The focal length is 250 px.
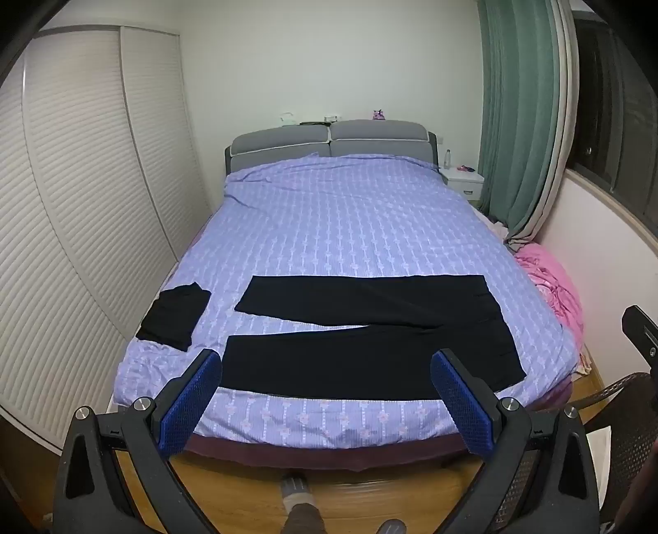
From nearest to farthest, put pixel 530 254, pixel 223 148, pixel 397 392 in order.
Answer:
1. pixel 397 392
2. pixel 530 254
3. pixel 223 148

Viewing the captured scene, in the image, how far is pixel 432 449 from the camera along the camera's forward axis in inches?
20.94

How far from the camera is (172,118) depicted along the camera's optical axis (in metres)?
1.673

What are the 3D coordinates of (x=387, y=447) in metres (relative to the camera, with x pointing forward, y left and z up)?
(0.507, -0.153, -0.417)

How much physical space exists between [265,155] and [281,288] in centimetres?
155.5

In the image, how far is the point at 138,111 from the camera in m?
1.213

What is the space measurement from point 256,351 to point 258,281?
0.306 m

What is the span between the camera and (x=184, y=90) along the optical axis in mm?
1733

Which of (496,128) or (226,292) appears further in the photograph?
(496,128)

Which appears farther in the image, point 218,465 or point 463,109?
point 463,109

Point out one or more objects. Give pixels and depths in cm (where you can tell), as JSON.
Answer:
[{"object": "bed", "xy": [329, 214], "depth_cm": 128.3}, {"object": "louvred wardrobe", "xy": [82, 206]}, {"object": "folded black garment", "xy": [175, 314], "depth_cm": 79.9}]

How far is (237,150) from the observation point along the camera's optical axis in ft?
6.525

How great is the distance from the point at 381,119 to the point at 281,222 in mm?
1531

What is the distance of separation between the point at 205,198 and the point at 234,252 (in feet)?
6.003

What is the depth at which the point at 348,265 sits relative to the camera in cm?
94.7

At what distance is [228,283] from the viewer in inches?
36.62

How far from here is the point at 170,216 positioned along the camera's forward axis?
6.093 ft

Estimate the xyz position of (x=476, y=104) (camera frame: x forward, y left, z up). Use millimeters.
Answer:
(1702, -1464, 1681)
